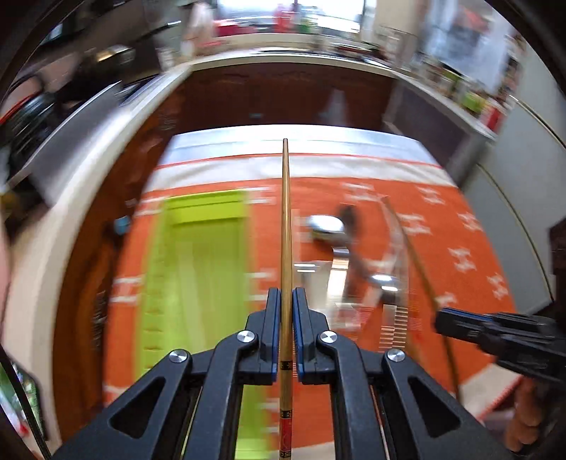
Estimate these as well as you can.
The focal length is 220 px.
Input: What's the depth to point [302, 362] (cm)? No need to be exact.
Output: 7
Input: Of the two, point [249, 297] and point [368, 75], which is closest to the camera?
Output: point [249, 297]
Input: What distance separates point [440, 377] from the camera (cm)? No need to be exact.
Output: 18
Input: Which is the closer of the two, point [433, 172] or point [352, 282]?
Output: point [352, 282]
